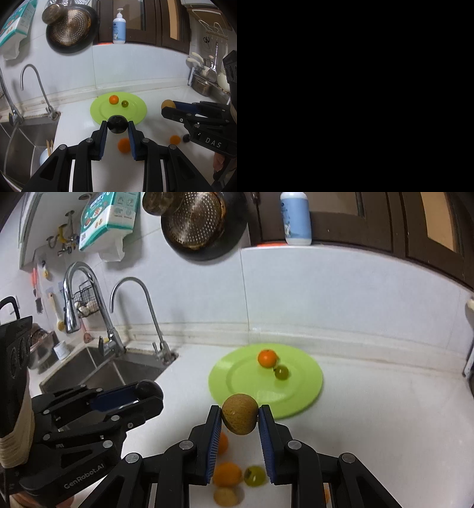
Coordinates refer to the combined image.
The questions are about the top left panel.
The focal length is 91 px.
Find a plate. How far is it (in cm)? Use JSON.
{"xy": [138, 116], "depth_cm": 31.2}
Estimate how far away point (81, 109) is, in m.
0.37
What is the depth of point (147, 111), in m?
0.35
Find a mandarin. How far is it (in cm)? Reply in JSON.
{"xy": [113, 99], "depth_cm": 37.6}
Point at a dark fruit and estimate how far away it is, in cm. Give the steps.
Position in the image: (117, 124)
Edge pixels: (107, 124), (128, 124)
Apparent size = 128 - 107 = 21 px
True size: about 2.7 cm
Depth = focal length * true size / apparent size = 91 * 2.7 / 21 = 11.7 cm
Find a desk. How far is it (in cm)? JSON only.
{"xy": [77, 118], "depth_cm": 32.4}
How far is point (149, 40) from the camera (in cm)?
41.8
